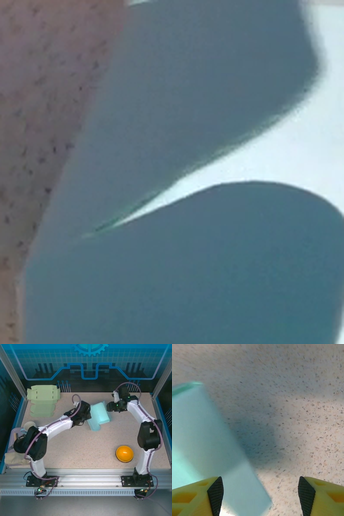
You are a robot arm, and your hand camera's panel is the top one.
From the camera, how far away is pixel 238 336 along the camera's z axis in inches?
2.65

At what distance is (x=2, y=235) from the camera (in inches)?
9.59

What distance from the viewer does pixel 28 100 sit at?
26.3 cm

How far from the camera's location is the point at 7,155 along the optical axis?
0.252m

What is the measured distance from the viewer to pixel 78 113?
10.80 inches
